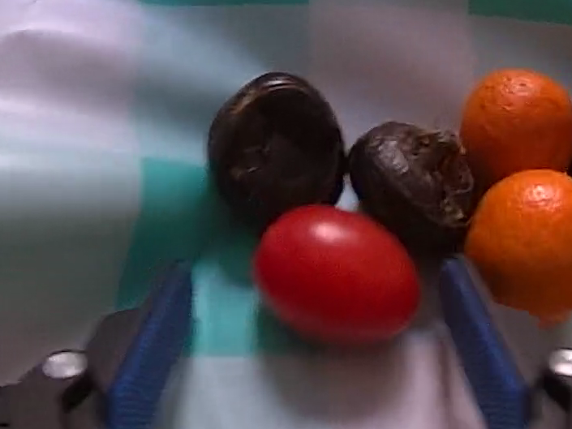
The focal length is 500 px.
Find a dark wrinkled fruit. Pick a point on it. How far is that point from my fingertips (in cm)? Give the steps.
Where the fingertips would meet: at (317, 273), depth ≈ 13.1 cm
Dark wrinkled fruit: at (273, 138), depth ≈ 12.8 cm
Forward = object depth - fingertip depth = 12.8 - 13.1 = -0.3 cm
Right of the fingertips ≈ -1.1 cm
Down from the fingertips ≈ -3.6 cm
Straight-line distance = √(forward² + right² + down²) = √((-0.3)² + (-1.1)² + (-3.6)²) = 3.8 cm
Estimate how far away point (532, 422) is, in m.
0.064
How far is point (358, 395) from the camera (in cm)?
11.4
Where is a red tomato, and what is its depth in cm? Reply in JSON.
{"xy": [332, 273], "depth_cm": 10.6}
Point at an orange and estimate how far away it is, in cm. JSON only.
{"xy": [535, 240], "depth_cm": 10.7}
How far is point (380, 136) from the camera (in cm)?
13.0
